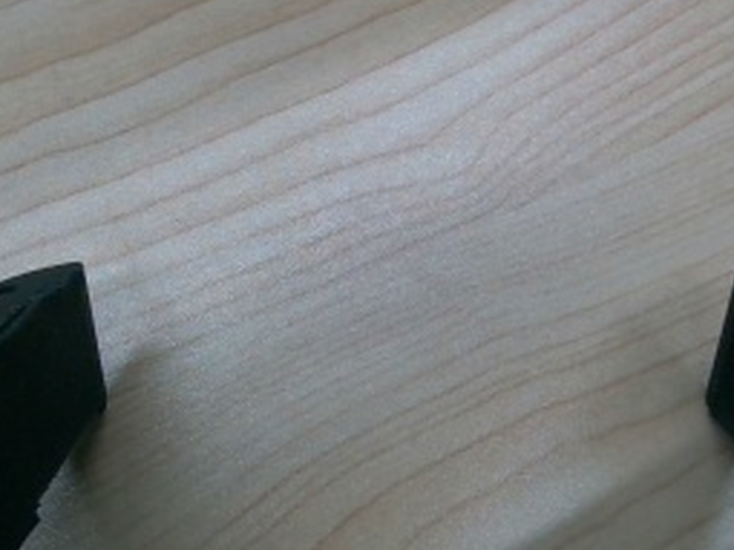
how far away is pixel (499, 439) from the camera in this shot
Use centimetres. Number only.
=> 9
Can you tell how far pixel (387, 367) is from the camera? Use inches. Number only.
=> 4
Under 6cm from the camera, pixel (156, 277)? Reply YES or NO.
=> NO
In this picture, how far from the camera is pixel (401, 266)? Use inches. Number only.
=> 4
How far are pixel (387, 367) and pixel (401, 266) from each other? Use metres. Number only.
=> 0.02
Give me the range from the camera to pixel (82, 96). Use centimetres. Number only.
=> 12
